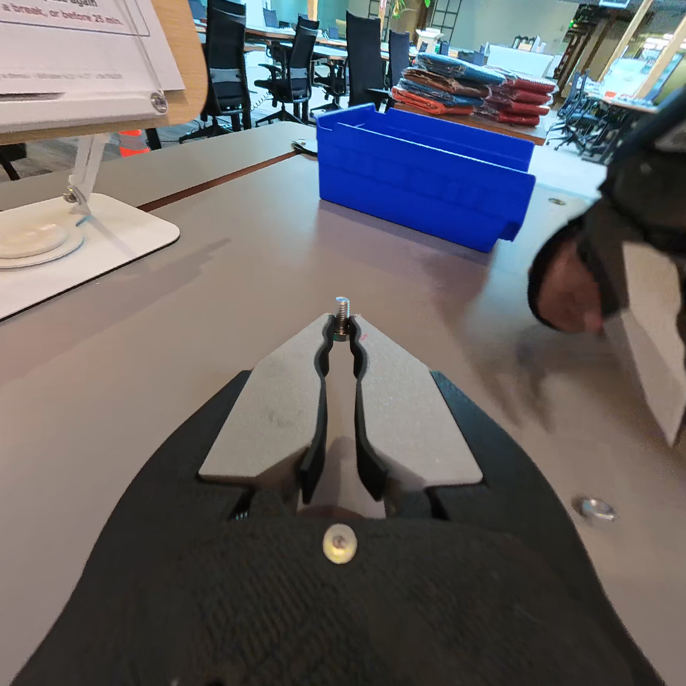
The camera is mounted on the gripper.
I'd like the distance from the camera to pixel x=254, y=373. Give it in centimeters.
9.4
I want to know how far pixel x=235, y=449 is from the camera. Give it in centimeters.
7.0
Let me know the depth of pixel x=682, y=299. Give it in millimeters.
145
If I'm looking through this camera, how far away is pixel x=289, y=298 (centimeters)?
27.9
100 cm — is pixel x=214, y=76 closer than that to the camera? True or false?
False
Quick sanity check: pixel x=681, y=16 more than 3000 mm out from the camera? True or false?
True
